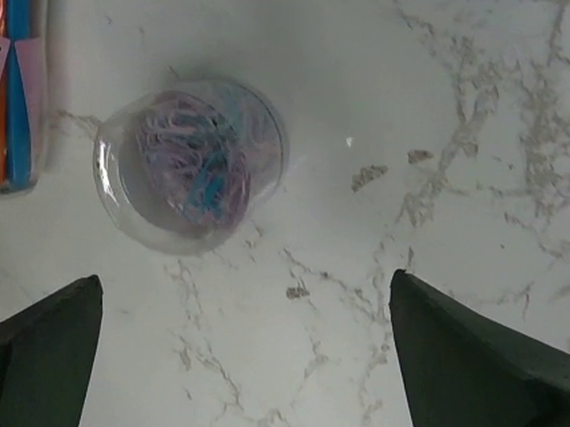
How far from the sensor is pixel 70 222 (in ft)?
0.839

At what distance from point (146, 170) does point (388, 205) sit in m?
0.096

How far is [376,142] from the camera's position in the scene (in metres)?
0.208

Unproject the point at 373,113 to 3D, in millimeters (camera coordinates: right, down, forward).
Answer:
(34, -38, 205)

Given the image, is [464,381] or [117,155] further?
[117,155]

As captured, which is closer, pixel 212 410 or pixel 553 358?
pixel 553 358

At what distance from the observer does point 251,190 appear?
0.609 ft

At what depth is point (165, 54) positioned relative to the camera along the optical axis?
21.8 centimetres

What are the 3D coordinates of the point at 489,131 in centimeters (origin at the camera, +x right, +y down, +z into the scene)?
(7.4, -3.0, 19.7)

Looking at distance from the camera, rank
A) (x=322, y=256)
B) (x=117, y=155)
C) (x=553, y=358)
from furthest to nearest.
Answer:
(x=322, y=256), (x=117, y=155), (x=553, y=358)

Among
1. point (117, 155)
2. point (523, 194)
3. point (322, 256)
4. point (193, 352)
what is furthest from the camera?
point (193, 352)

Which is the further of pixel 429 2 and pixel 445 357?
pixel 429 2

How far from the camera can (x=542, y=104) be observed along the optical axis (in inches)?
7.51

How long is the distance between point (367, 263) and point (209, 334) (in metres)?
0.087

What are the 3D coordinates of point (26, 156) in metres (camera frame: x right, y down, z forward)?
(-0.111, -0.024, 0.219)

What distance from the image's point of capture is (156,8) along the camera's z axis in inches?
8.39

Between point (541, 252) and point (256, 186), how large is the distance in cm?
11.1

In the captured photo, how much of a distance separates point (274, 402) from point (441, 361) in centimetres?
16.4

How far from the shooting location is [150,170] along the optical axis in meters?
0.183

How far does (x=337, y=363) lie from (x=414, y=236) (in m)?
0.071

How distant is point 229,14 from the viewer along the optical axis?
20.7cm

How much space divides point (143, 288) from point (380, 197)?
124mm

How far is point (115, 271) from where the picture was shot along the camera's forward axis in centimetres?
25.8
